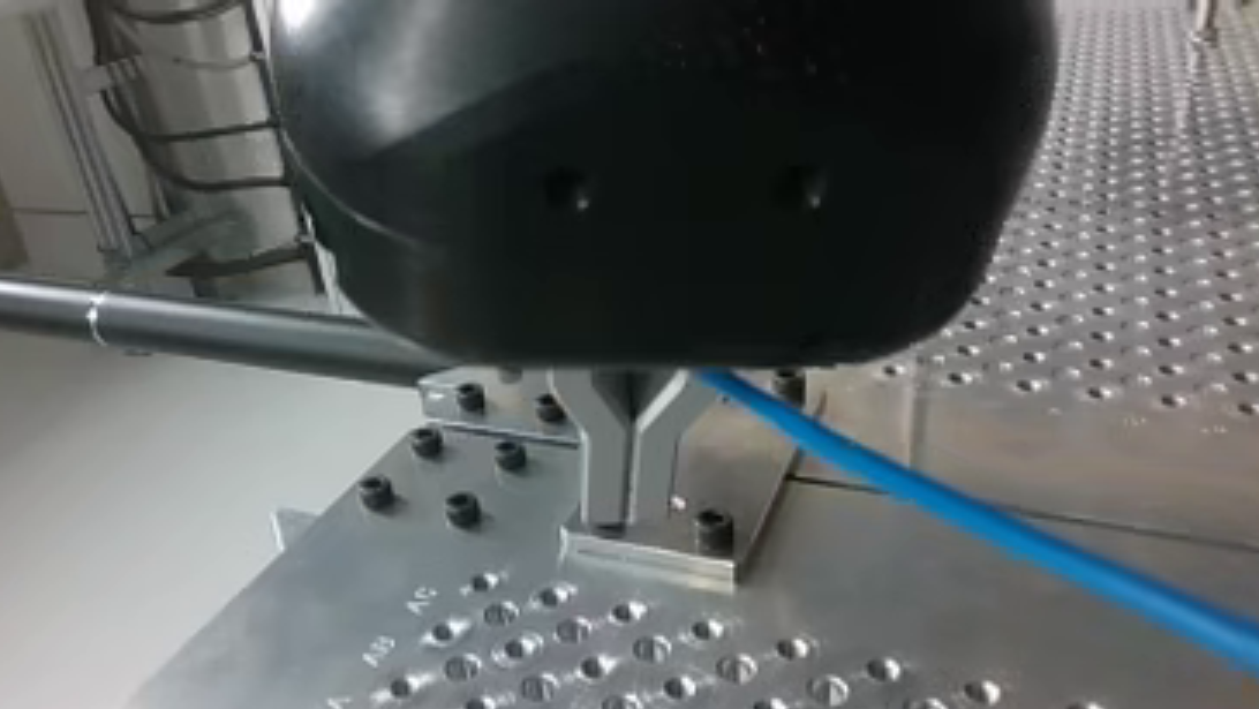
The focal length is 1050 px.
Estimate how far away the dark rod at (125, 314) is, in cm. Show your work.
Physical span ~ 2.8 cm
Opposite edges: (121, 348), (128, 293)
Apparent span = sqrt((128 - 121)**2 + (348 - 293)**2) = 55 px
Distance from the camera = focal length * physical span / apparent span = 1050 * 2.8 / 55 = 53.5 cm
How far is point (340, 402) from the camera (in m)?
1.830
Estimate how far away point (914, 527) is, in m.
0.275
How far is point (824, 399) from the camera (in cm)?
33.5
